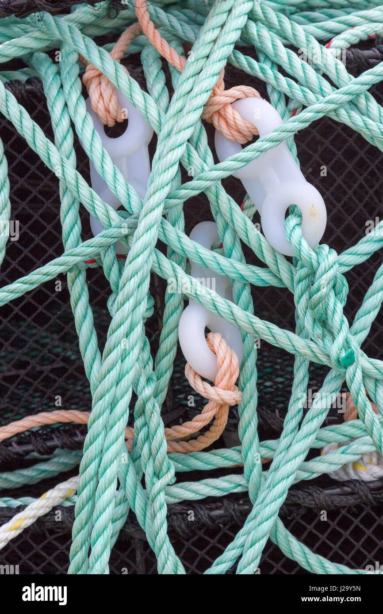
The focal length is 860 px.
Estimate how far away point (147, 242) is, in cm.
47.4
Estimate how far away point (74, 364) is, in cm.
54.6
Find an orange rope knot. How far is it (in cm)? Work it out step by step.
Location: (103, 83)
Endpoints: (101, 121), (132, 24)
Apparent size = √((132 - 101)² + (121 - 24)²) = 102 px
Real size ≈ 6.0 cm
Distance = focal length × real size / apparent size = 860 × 6.0 / 102 = 50.6 cm
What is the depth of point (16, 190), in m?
0.552
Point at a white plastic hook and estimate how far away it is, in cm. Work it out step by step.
Location: (123, 157)
Endpoints: (116, 251), (128, 100)
Apparent size = √((128 - 116)² + (251 - 100)²) = 151 px
Real size ≈ 9.0 cm
Distance = focal length × real size / apparent size = 860 × 9.0 / 151 = 51.3 cm
